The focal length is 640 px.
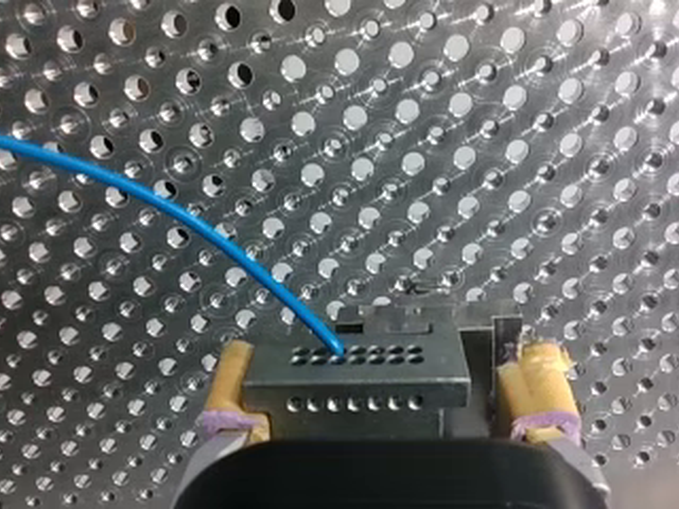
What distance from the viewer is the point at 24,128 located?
0.854ft

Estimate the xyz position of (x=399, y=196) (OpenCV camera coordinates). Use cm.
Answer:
(2.4, -2.3, 25.4)

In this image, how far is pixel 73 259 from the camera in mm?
279

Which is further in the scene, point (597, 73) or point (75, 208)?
point (75, 208)

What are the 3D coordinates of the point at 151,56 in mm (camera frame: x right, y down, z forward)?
(-69, -73, 245)

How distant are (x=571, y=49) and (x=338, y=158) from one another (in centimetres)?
9.4

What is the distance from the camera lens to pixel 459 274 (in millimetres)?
263

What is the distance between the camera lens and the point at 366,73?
0.238 meters

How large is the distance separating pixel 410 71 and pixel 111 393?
198 mm

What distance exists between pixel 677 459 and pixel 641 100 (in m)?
0.167

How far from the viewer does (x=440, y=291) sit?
0.266m

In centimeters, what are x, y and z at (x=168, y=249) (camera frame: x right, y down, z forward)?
(-7.1, -0.2, 27.3)

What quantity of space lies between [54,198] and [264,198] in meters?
0.086

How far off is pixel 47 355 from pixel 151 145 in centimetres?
11.3

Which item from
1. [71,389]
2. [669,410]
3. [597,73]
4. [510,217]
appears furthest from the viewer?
[71,389]

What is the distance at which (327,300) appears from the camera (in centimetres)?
27.4

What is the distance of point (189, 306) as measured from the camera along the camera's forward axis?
11.10 inches

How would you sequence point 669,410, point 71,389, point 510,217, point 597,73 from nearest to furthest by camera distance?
point 597,73 → point 510,217 → point 669,410 → point 71,389

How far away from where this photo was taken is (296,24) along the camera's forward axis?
0.771 feet

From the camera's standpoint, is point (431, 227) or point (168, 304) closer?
point (431, 227)

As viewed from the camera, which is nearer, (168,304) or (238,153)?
(238,153)

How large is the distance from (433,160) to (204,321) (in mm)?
123

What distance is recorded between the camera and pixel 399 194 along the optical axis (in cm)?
25.4
